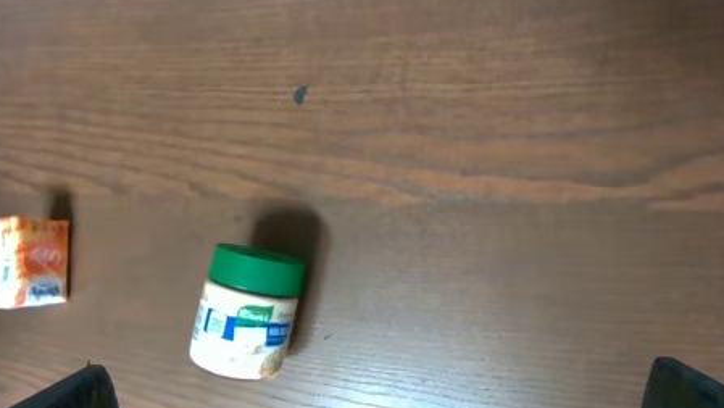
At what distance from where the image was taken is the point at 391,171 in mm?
393

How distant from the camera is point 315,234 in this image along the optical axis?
0.406 metres

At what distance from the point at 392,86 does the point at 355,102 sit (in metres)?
0.031

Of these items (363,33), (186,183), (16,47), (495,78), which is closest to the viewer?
(495,78)

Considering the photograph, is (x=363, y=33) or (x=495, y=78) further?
(x=363, y=33)

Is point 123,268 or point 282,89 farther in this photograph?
point 123,268

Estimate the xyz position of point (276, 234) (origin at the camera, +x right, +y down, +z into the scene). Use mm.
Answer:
(-67, 24, 416)

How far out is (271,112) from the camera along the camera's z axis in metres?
0.427

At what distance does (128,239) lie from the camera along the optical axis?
45.7cm

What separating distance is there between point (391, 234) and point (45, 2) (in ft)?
1.349

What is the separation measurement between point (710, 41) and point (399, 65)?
209mm

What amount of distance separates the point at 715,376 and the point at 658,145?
0.150 m

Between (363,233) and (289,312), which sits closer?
(289,312)

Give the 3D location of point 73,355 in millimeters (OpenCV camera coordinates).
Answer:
(-256, 135, 463)

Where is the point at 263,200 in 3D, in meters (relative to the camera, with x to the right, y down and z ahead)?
(-0.079, -0.002, 0.422)

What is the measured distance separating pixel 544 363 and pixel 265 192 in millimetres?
244

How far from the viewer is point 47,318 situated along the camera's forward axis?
1.558 ft

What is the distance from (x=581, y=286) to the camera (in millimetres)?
347

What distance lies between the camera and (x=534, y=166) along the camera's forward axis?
0.363 metres

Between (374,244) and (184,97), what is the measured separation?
212 mm

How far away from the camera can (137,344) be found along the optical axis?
1.457 feet

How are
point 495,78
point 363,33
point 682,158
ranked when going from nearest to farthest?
point 682,158 → point 495,78 → point 363,33

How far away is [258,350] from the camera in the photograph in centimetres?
35.2
